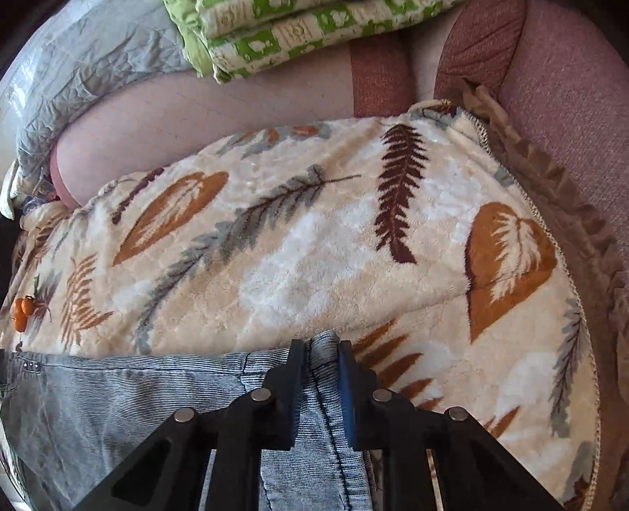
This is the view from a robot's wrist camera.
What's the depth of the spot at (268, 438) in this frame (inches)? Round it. From the viewpoint of this photo, the spot at (268, 438) is 2 in away.
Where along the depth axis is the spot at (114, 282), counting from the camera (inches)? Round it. In this image, the depth of the spot at (114, 282) is roughly 8 in.
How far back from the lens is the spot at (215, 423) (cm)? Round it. The distance from the camera to the spot at (215, 423) is 6 cm.
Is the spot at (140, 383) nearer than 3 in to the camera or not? no
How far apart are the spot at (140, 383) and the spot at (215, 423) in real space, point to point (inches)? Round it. Between the spot at (140, 383) and the spot at (215, 423), the distance is 5 in.
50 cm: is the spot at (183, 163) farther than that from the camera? no
